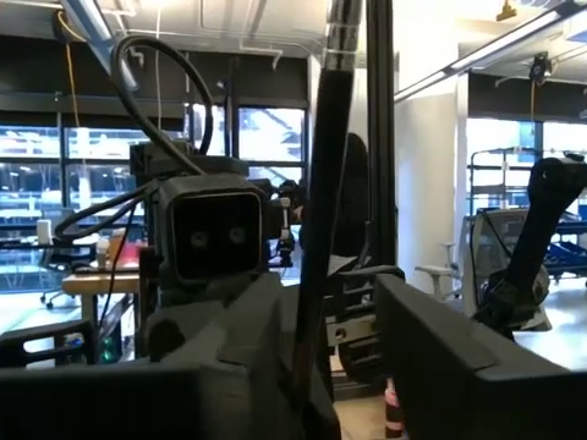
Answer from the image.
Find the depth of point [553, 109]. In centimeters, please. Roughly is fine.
I'd estimate 509 cm.
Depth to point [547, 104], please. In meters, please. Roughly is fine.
I'd estimate 5.07 m.
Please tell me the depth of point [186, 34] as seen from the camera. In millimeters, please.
Roughly 4141 mm from the viewpoint.
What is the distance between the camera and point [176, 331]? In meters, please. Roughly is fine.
Close to 0.15 m.
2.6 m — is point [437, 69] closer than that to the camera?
no
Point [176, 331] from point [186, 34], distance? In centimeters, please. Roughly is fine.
458 cm or so.
